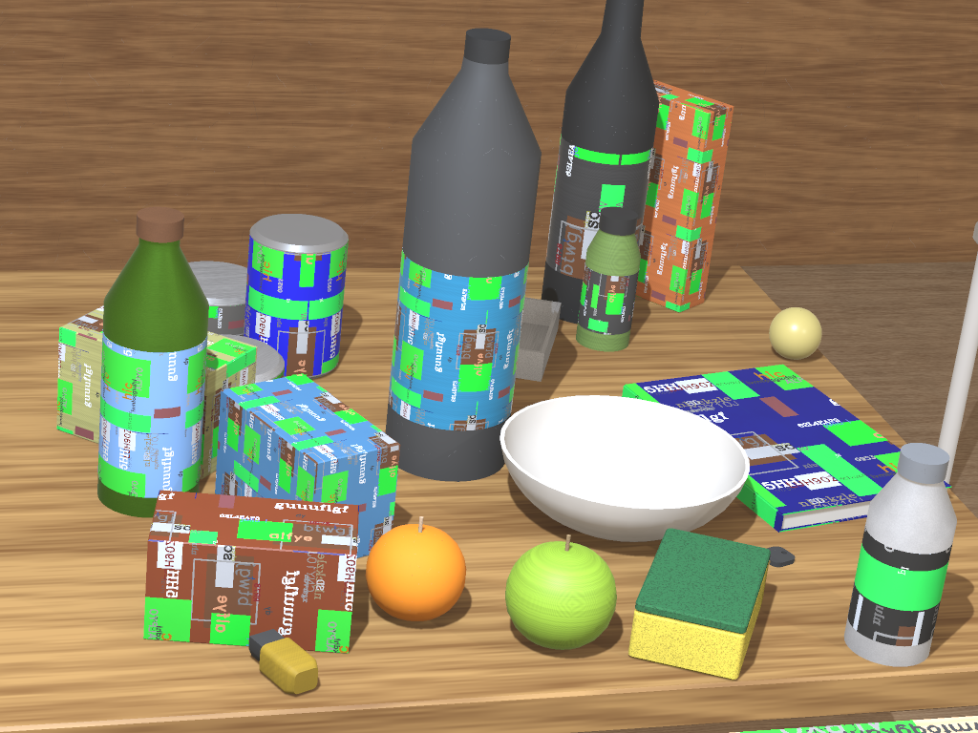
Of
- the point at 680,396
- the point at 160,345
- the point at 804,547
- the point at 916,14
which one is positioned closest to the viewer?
the point at 160,345

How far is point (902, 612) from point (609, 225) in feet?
1.621

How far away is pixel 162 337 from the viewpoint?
1.424 meters

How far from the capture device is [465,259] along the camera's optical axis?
1499 mm

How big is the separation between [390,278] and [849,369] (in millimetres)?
2128

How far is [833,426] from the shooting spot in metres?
1.684

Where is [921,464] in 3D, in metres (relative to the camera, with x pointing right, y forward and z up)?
(0.262, 1.356, -0.059)

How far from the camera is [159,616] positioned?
1.333m

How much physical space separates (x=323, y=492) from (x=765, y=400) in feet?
1.442

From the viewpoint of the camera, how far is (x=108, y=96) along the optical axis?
149.56 inches

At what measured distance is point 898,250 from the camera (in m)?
4.404

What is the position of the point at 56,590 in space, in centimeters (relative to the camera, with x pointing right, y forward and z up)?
(-26.7, 138.1, -13.8)

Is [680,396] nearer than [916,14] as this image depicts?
Yes

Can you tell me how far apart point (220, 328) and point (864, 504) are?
20.35 inches

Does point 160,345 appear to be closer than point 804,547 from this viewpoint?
Yes

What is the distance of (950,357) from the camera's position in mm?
4003

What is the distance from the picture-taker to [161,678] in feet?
4.275

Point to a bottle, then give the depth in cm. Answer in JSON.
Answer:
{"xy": [463, 271], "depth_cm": 150.3}
